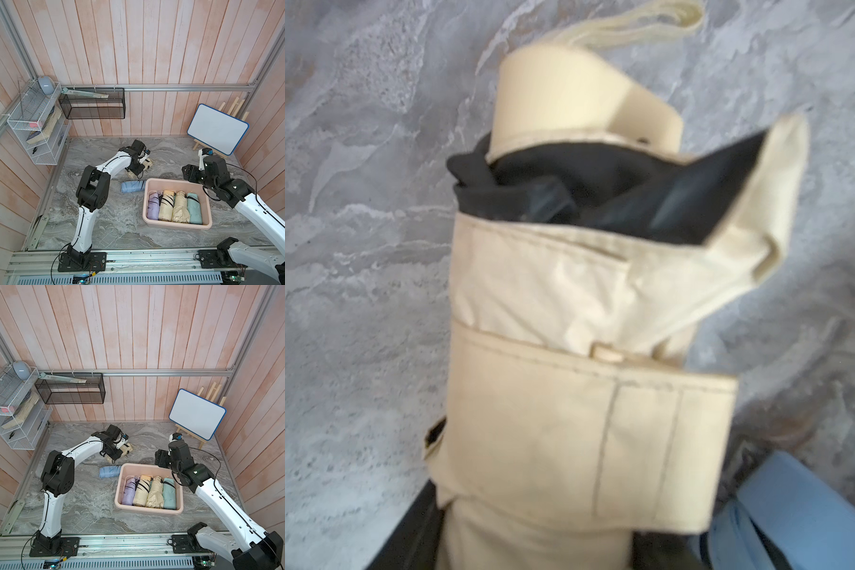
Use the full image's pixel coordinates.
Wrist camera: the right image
The camera is separated from point (320, 273) by 11.8 centimetres.
Measured in 3D, the distance from point (320, 273) to point (831, 366) is 19.6 centimetres.
The distance between the lens and point (430, 38) is 11.2 centimetres.
Comparing point (557, 135) with point (831, 366), the object at greater depth is point (831, 366).
